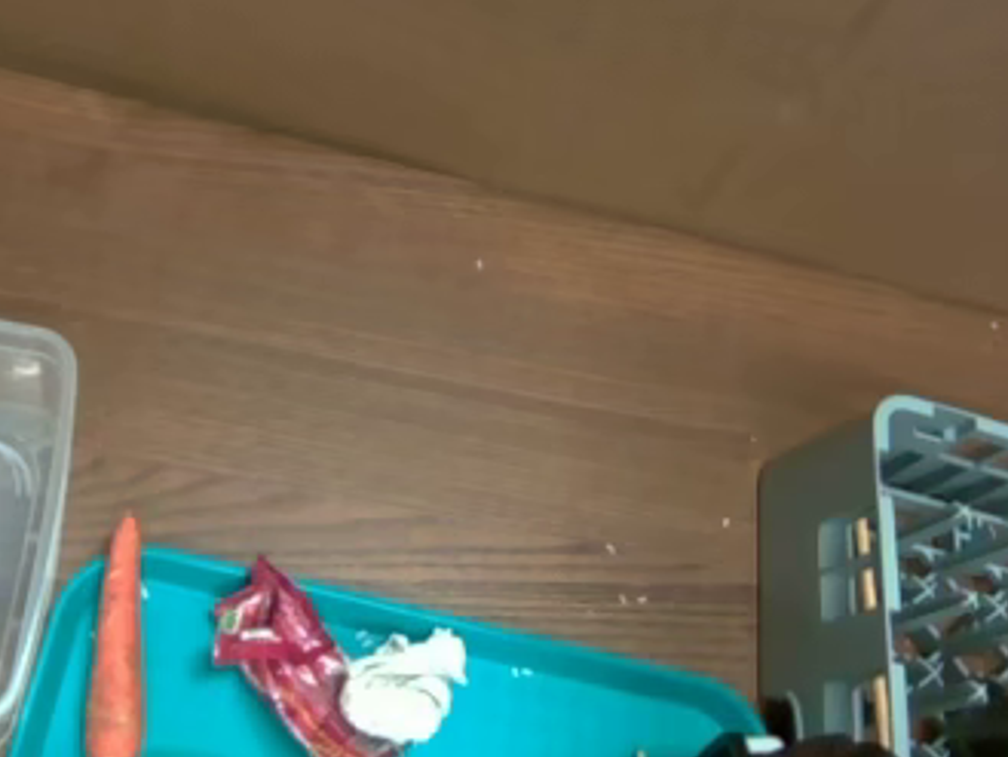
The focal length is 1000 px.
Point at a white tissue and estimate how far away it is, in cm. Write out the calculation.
Location: (399, 681)
Edge pixels: (402, 635), (402, 743)
Span in the image = 743 − 635 = 108 px
Physical span ≈ 5.8 cm
Depth = focal length × physical span / span in the image = 1000 × 5.8 / 108 = 53.7 cm
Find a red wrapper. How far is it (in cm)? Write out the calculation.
Location: (277, 645)
Edge pixels: (279, 714), (340, 653)
Span in the image = √((340 − 279)² + (714 − 653)²) = 86 px
Physical span ≈ 4.4 cm
Depth = focal length × physical span / span in the image = 1000 × 4.4 / 86 = 51.2 cm
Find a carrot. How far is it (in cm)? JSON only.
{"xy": [114, 721], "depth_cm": 47.9}
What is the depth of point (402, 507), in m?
0.592
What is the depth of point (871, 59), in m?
0.571
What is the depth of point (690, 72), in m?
0.591
